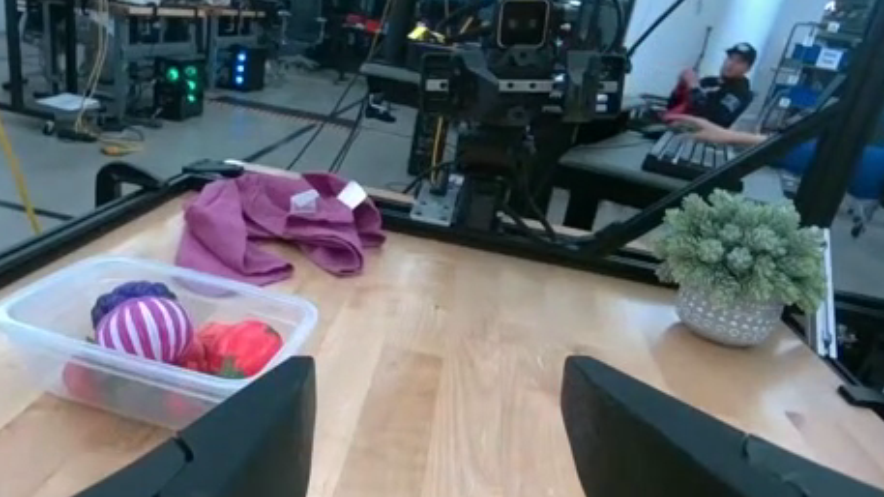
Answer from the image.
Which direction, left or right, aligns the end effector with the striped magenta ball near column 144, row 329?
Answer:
Going by the photo, left.
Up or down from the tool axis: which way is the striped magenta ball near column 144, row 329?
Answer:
The gripper should go down.
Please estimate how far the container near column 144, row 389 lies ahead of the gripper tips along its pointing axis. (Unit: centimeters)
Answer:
The container near column 144, row 389 is 20.6cm ahead.
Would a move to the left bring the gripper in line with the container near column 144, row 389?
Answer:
yes
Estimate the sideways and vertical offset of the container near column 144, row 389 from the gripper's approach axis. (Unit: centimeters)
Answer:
It's 14.6cm to the left and 11.9cm down.
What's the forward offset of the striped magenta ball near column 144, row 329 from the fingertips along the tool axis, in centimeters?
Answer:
I'd say 22.9cm.
